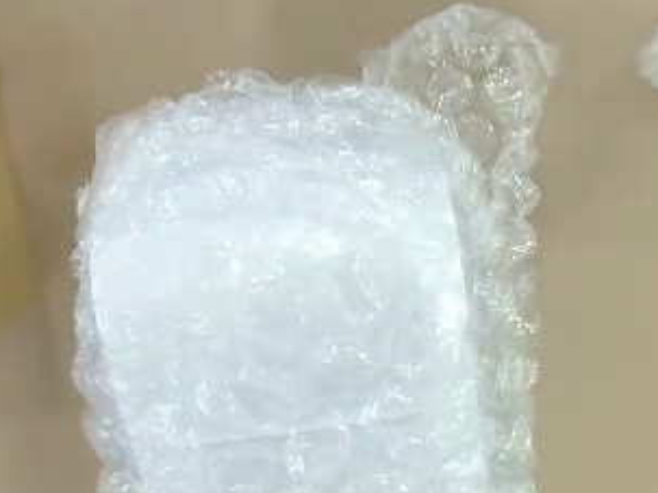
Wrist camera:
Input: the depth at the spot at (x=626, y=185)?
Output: approx. 43.1 cm
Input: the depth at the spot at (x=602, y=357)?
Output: approx. 45.9 cm
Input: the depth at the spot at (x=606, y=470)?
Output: approx. 48.0 cm
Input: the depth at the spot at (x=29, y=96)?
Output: approx. 42.2 cm
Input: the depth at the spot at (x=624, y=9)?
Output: approx. 40.5 cm
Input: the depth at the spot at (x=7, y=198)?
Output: approx. 42.3 cm
